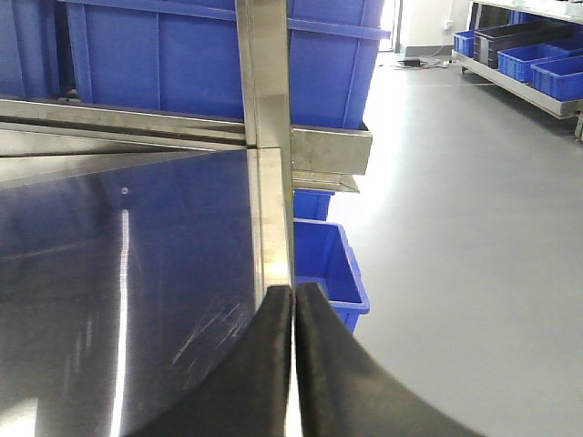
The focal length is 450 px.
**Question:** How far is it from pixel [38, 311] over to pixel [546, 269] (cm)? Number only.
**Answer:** 176

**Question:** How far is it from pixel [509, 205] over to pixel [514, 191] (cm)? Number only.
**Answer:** 16

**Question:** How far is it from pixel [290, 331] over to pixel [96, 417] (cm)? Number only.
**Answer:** 22

